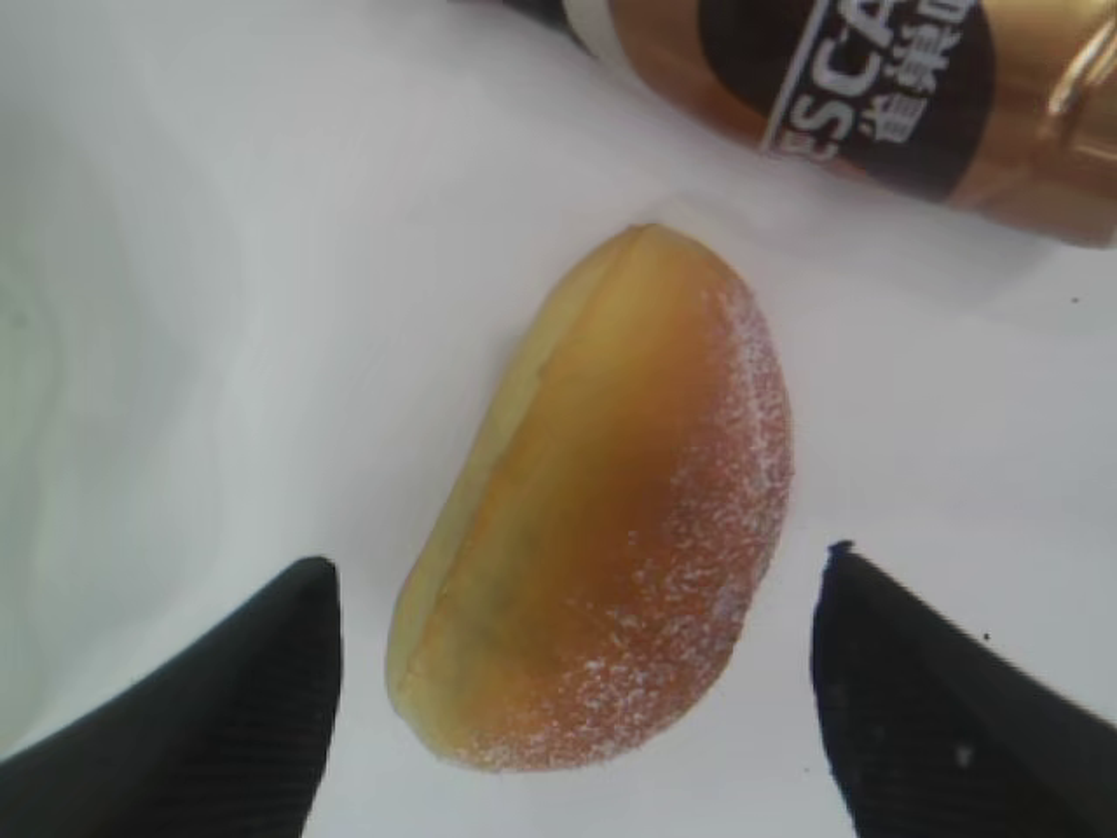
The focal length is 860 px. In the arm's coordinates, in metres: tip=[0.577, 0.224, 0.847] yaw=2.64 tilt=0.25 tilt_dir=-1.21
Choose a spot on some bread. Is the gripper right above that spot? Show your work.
Bread: at (603, 526)
Spot straight below the gripper: (598, 557)
Error right in the image ≈ 0.001 m
Error up in the image ≈ 0.005 m
Image right, in the arm's axes = (cos(yaw), sin(yaw)) = (cos(2.64), sin(2.64)) = (-0.877, 0.481)
Image up, in the arm's axes = (-sin(yaw), cos(yaw)) = (-0.481, -0.877)
Move = error right × image right + error up × image up = 0.001 × (-0.877, 0.481) + 0.005 × (-0.481, -0.877) = (-0.003, -0.004) m
Goal = tip + move = (0.577, 0.224) + (-0.003, -0.004) = (0.574, 0.220) m
Length of the move = √((-0.003)² + (-0.004)²) = 0.005 m
Lined up (within 0.02 m)? 0.005 < 0.02, so yes
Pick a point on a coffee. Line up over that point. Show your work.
Coffee: at (873, 89)
Spot straight below the gripper: (598, 557)
Error right in the image ≈ 0.039 m
Error up in the image ≈ 0.073 m
Image right, in the arm's axes = (cos(yaw), sin(yaw)) = (cos(2.64), sin(2.64)) = (-0.877, 0.481)
Image up, in the arm's axes = (-sin(yaw), cos(yaw)) = (-0.481, -0.877)
Move = error right × image right + error up × image up = 0.039 × (-0.877, 0.481) + 0.073 × (-0.481, -0.877) = (-0.069, -0.045) m
Goal = tip + move = (0.577, 0.224) + (-0.069, -0.045) = (0.508, 0.179) m
Length of the move = √((-0.069)² + (-0.045)²) = 0.082 m
Lined up already (within 0.02 m)? 0.082 ≥ 0.02, so no
